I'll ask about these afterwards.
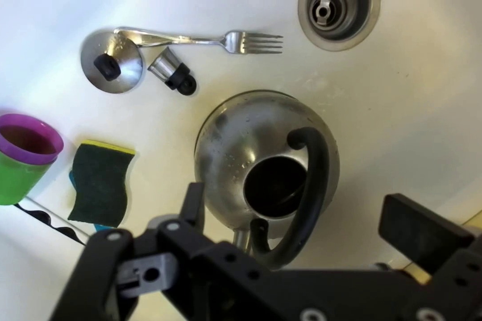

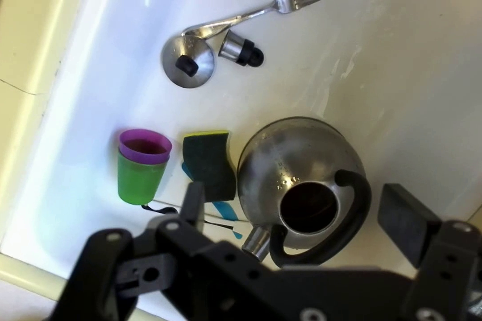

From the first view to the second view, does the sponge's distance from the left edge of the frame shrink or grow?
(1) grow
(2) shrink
1

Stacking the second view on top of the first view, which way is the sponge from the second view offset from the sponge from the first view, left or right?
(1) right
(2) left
1

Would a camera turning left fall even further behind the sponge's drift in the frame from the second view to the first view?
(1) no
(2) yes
1

